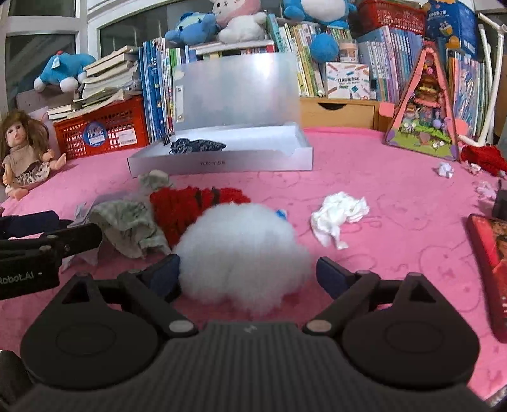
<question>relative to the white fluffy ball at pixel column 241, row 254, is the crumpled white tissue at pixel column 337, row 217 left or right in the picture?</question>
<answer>Right.</answer>
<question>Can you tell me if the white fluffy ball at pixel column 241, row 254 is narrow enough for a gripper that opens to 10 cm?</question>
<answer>Yep.</answer>
